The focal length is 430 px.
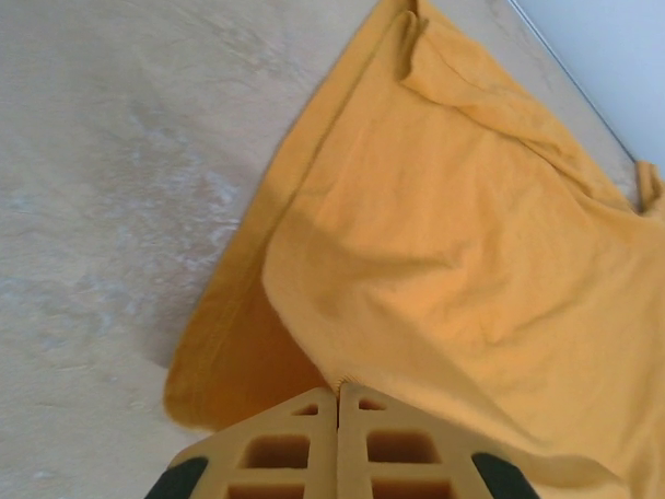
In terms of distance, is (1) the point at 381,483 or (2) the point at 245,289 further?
(2) the point at 245,289

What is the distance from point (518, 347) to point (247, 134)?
10.88 inches

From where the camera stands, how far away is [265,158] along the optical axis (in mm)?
256

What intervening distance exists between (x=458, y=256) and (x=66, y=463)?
27.5cm

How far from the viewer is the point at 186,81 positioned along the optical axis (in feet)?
0.779

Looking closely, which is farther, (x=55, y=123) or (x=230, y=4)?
(x=230, y=4)

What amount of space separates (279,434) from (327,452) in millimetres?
10

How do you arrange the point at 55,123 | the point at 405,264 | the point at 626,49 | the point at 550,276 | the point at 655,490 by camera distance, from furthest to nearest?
the point at 626,49 > the point at 655,490 > the point at 550,276 > the point at 405,264 > the point at 55,123

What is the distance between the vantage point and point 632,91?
0.548 metres

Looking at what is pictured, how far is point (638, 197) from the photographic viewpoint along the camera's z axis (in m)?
0.522

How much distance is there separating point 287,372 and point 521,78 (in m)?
0.368

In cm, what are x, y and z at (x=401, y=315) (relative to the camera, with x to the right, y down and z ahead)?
(4.7, 4.5, 28.8)

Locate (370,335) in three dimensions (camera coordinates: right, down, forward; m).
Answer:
(0.024, 0.055, 0.273)

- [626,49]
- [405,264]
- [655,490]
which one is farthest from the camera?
[626,49]

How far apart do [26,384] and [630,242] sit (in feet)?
1.860

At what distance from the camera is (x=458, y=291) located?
324mm

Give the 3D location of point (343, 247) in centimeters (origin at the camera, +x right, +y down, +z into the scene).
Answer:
(0.7, -0.1, 27.7)

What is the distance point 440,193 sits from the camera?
0.333 m

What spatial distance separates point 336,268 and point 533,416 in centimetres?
22.5

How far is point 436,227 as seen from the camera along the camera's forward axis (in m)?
0.326

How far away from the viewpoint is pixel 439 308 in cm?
31.1

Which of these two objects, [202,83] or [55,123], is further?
[202,83]

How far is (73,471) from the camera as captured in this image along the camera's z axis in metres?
0.184
